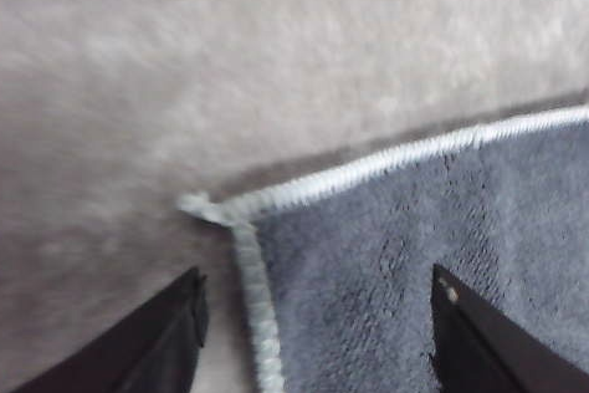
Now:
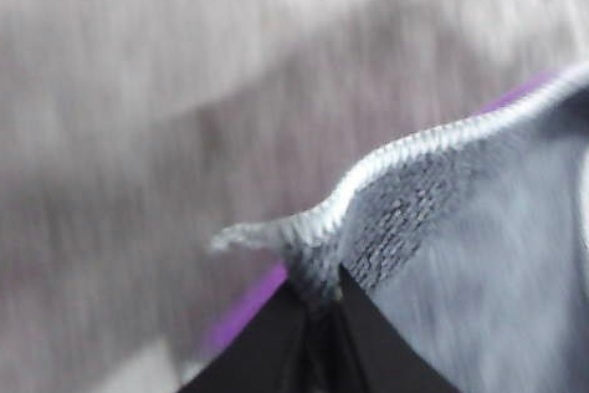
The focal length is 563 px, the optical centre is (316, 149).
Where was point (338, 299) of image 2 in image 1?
on the gripper
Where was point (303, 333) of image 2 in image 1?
on the gripper
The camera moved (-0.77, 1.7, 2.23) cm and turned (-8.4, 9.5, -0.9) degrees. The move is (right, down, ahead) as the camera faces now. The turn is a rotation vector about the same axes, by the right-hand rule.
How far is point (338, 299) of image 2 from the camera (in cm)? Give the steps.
Match in image 1: it moves with the camera, so can't triangulate
Depth by eye: about 10.7 cm
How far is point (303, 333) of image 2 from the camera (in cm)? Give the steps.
Match in image 1: it moves with the camera, so can't triangulate
Depth by eye: about 9.9 cm
